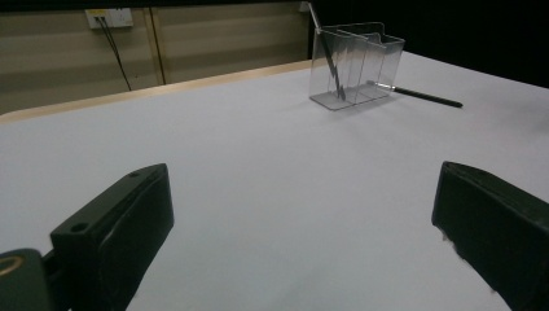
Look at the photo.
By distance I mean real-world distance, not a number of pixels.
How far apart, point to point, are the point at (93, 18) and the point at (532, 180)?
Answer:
Around 1.464 m.
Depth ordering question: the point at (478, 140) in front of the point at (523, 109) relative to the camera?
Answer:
Yep.
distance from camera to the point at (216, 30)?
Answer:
Around 1.484 m.
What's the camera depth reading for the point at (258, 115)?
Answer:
Around 0.374 m.
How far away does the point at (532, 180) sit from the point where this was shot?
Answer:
Around 0.278 m.
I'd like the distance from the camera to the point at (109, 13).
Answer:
Around 1.181 m.
